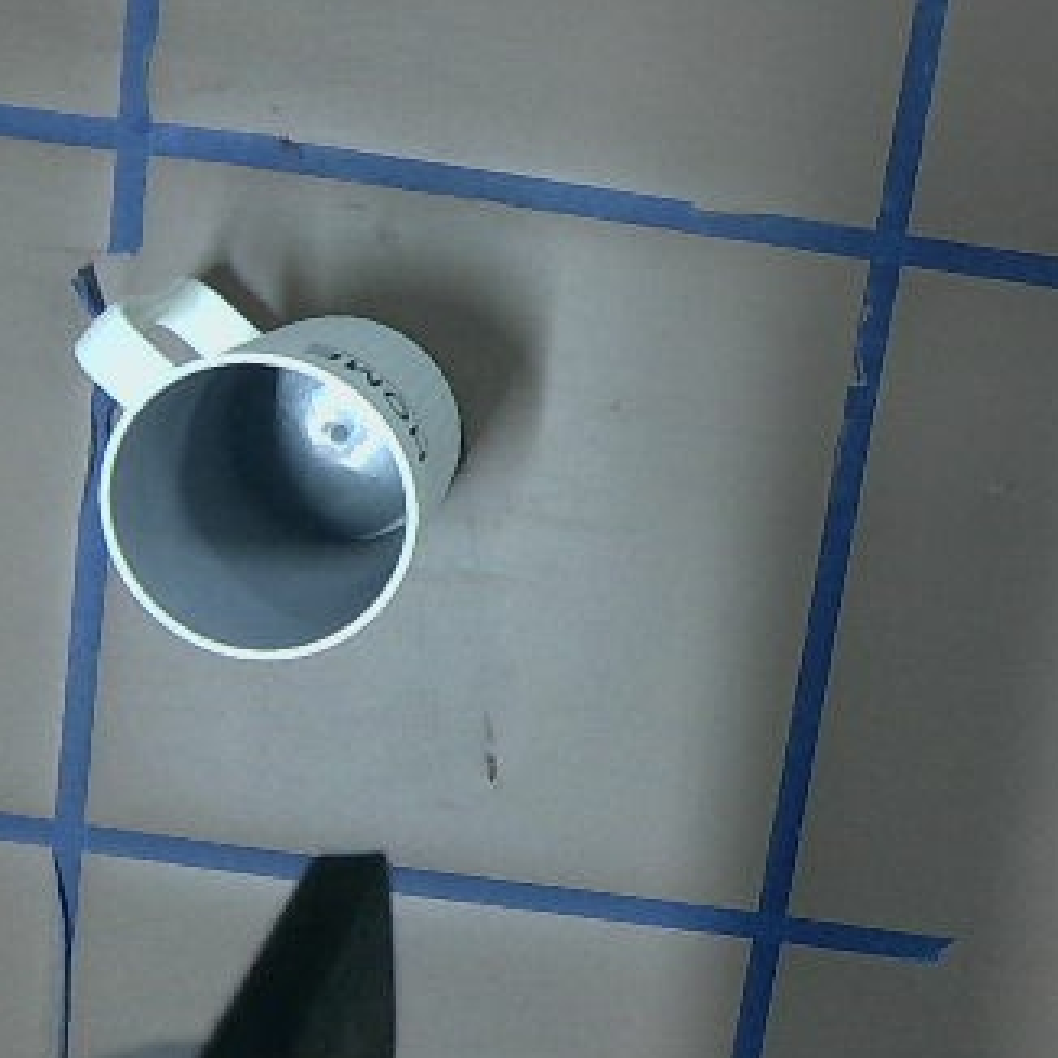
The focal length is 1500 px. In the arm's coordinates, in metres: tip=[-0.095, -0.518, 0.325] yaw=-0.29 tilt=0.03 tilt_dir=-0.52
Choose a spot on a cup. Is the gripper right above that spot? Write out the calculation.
Cup: at (277, 468)
Going straight down, the gripper lands at: (737, 406)
Gap right in the picture ≈ -0.151 m
Gap up in the picture ≈ -0.017 m
Picture right, in the arm's axes = (cos(yaw), sin(yaw)) = (cos(-0.29), sin(-0.29)) = (0.958, -0.286)
Picture up, in the arm's axes = (-sin(yaw), cos(yaw)) = (0.286, 0.958)
Move = gap right × picture right + gap up × picture up = -0.151 × (0.958, -0.286) + (-0.017) × (0.286, 0.958) = (-0.150, 0.027) m
Target = tip + move = (-0.095, -0.518) + (-0.150, 0.027) = (-0.245, -0.491) m
Length of the move = √((-0.150)² + 0.027²) = 0.152 m
Lined up (within 0.02 m)? 0.152 ≥ 0.02, so no
